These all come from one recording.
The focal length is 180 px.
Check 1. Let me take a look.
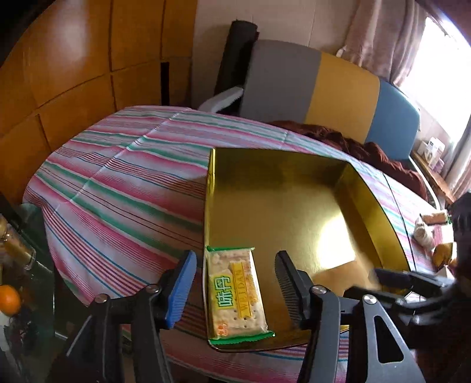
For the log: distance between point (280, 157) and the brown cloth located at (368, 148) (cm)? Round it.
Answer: About 74 centimeters.
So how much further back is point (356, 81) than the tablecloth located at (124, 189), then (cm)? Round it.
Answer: Close to 36 centimeters.
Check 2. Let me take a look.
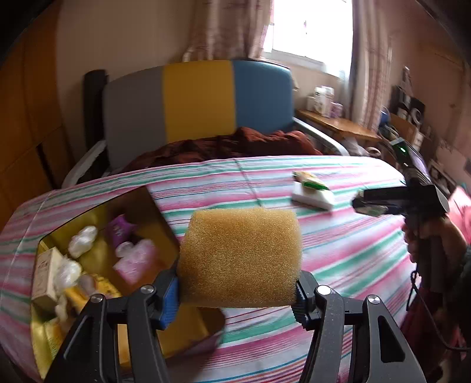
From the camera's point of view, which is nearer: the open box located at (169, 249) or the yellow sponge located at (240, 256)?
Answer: The yellow sponge is nearer the lens.
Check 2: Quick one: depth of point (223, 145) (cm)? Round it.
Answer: Roughly 79 centimeters.
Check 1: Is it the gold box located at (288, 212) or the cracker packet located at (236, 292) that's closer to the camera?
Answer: It's the cracker packet.
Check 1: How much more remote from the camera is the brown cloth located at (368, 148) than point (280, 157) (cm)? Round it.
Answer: 39 centimeters.
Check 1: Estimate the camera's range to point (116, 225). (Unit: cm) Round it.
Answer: Around 22 centimeters.
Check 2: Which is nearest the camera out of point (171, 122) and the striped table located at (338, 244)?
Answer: Going with the striped table located at (338, 244).
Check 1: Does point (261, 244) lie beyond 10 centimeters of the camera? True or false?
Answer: true
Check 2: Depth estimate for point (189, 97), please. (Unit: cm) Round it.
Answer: Around 79 centimeters.
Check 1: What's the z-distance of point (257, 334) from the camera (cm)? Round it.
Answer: Somewhere near 14 centimeters.
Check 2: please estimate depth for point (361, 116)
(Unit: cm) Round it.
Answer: The depth is 115 centimeters.
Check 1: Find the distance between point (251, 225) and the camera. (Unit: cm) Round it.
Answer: About 25 centimeters.
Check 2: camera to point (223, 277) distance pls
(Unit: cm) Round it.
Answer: I'd estimate 9 centimeters.
